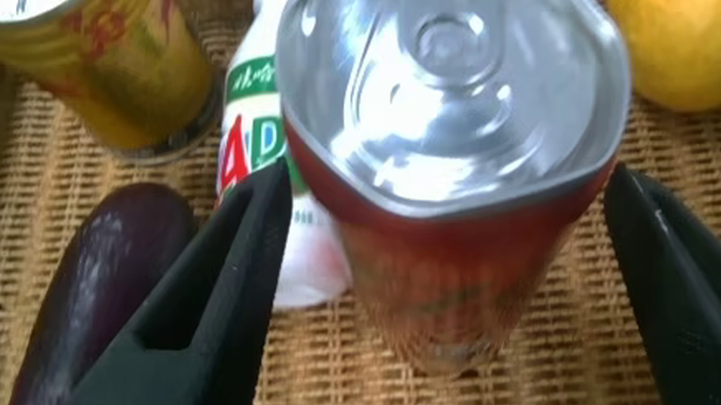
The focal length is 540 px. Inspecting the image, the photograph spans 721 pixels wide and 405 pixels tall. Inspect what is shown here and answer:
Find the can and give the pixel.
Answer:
(444,154)

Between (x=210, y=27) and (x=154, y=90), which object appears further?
(x=210, y=27)

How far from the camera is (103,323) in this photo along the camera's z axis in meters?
0.191

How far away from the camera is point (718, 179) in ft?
0.726

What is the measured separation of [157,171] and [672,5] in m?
0.229

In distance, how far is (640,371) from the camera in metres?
0.199

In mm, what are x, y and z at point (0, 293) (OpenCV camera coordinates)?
(-153, 39, 241)

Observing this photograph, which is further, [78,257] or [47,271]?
[47,271]

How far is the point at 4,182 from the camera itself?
10.33 inches

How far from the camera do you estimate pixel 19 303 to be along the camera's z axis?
23.8cm

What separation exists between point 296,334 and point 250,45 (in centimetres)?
11.9

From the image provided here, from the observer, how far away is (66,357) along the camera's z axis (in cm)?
18.4

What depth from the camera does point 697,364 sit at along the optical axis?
0.270 ft

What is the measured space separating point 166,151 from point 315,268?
104 millimetres

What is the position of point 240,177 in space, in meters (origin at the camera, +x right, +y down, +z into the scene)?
(-0.043, -0.009, 0.199)

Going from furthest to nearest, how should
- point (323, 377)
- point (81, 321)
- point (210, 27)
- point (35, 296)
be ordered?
point (210, 27), point (35, 296), point (323, 377), point (81, 321)

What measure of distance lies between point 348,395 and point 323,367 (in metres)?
0.015

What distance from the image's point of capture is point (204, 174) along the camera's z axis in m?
0.254
